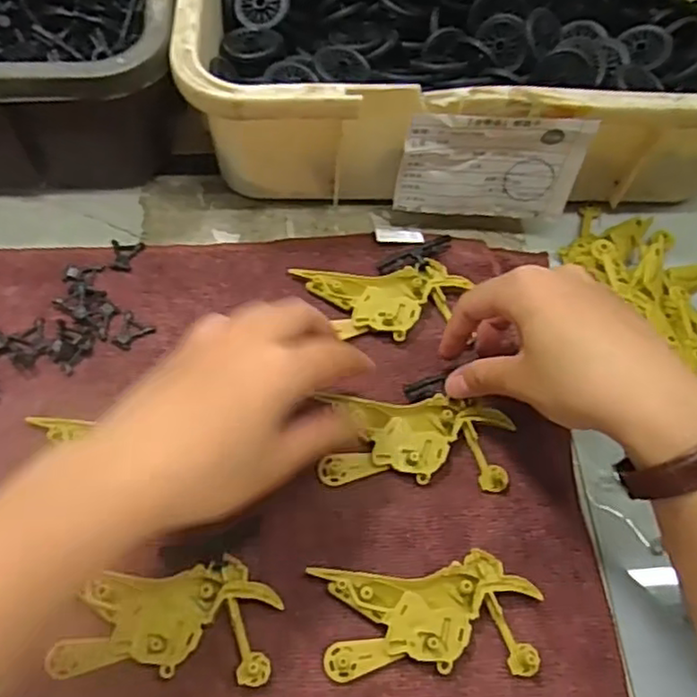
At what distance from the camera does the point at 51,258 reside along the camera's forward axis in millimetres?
397

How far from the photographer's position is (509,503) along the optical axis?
34.7cm

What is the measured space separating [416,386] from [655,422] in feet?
0.449

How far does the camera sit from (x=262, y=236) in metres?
0.422

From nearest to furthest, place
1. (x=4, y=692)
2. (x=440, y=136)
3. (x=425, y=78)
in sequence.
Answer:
(x=4, y=692), (x=440, y=136), (x=425, y=78)

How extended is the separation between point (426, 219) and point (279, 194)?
3.75 inches

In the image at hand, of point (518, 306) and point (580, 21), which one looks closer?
point (518, 306)

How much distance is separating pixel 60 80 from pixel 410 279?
21.1cm

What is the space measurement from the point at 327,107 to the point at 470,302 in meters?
0.124

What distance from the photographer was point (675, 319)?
386mm

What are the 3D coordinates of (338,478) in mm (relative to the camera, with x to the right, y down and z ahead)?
(-5, 67, 348)

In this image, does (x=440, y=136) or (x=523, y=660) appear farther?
(x=440, y=136)

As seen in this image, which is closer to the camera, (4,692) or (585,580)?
(4,692)

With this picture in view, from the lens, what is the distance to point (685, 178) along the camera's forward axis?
43.4cm

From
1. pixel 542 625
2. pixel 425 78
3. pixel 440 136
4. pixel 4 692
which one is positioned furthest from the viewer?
pixel 425 78

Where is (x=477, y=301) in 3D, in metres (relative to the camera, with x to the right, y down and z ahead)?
(0.061, -0.022, 0.324)

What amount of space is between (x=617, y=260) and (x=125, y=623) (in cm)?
32.7

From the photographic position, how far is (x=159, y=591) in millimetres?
312

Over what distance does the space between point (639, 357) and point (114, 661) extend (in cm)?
25.8

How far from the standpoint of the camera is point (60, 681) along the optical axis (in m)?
0.295

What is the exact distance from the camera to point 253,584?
31.4 cm

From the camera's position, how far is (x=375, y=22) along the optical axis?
17.90 inches

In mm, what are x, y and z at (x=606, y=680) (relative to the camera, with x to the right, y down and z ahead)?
(121, 155, 316)
